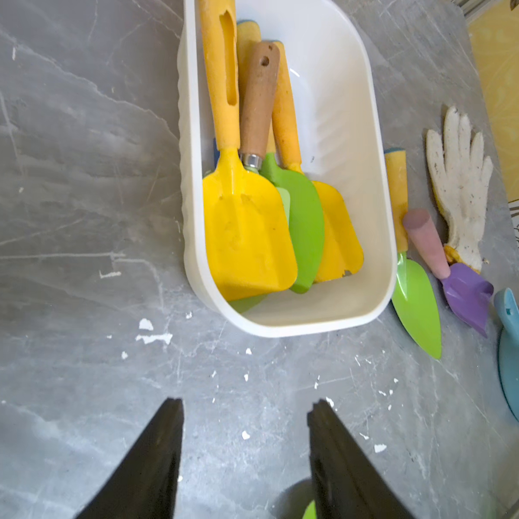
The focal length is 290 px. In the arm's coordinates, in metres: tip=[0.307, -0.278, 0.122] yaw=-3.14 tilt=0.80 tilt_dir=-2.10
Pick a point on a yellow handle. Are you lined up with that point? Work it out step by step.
Yellow handle: at (210, 27)
Where the gripper would land if lowered straight down: (159, 363)
Gap right in the image ≈ 0.008 m
Gap up in the image ≈ 0.201 m
Image right, in the arm's axes = (cos(yaw), sin(yaw)) = (cos(-3.14), sin(-3.14)) = (-1.000, -0.002)
Image up, in the arm's axes = (-sin(yaw), cos(yaw)) = (0.002, -1.000)
Move = gap right * image right + gap up * image up = 0.008 * (-1.000, -0.002) + 0.201 * (0.002, -1.000) = (-0.008, -0.201) m
New position = tip + move = (0.307, -0.278) + (-0.008, -0.201) = (0.299, -0.479) m
Length of the move = sqrt((-0.008)^2 + (-0.201)^2) = 0.201 m
Lined up (within 0.02 m)? 0.201 >= 0.02, so no
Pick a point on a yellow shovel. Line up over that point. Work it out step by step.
Yellow shovel: at (251, 256)
Where the gripper would land if lowered straight down: (159, 363)
Gap right in the image ≈ 0.055 m
Gap up in the image ≈ 0.069 m
Image right, in the arm's axes = (cos(yaw), sin(yaw)) = (cos(-3.14), sin(-3.14)) = (-1.000, -0.002)
Image up, in the arm's axes = (-sin(yaw), cos(yaw)) = (0.002, -1.000)
Move = gap right * image right + gap up * image up = 0.055 * (-1.000, -0.002) + 0.069 * (0.002, -1.000) = (-0.055, -0.069) m
New position = tip + move = (0.307, -0.278) + (-0.055, -0.069) = (0.252, -0.347) m
Length of the move = sqrt((-0.055)^2 + (-0.069)^2) = 0.088 m
Lined up before moving (within 0.02 m)? 0.088 >= 0.02, so no
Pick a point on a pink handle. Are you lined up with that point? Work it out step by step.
Pink handle: at (418, 224)
Where the gripper would land if lowered straight down: (159, 363)
Gap right in the image ≈ 0.237 m
Gap up in the image ≈ 0.113 m
Image right, in the arm's axes = (cos(yaw), sin(yaw)) = (cos(-3.14), sin(-3.14)) = (-1.000, -0.002)
Image up, in the arm's axes = (-sin(yaw), cos(yaw)) = (0.002, -1.000)
Move = gap right * image right + gap up * image up = 0.237 * (-1.000, -0.002) + 0.113 * (0.002, -1.000) = (-0.237, -0.113) m
New position = tip + move = (0.307, -0.278) + (-0.237, -0.113) = (0.070, -0.391) m
Length of the move = sqrt((-0.237)^2 + (-0.113)^2) = 0.263 m
Lined up (within 0.02 m)? 0.263 >= 0.02, so no
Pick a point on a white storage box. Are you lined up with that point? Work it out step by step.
White storage box: at (340, 139)
Where the gripper would land if lowered straight down: (159, 363)
Gap right in the image ≈ 0.148 m
Gap up in the image ≈ 0.179 m
Image right, in the arm's axes = (cos(yaw), sin(yaw)) = (cos(-3.14), sin(-3.14)) = (-1.000, -0.002)
Image up, in the arm's axes = (-sin(yaw), cos(yaw)) = (0.002, -1.000)
Move = gap right * image right + gap up * image up = 0.148 * (-1.000, -0.002) + 0.179 * (0.002, -1.000) = (-0.148, -0.179) m
New position = tip + move = (0.307, -0.278) + (-0.148, -0.179) = (0.159, -0.457) m
Length of the move = sqrt((-0.148)^2 + (-0.179)^2) = 0.232 m
Lined up (within 0.02 m)? 0.232 >= 0.02, so no
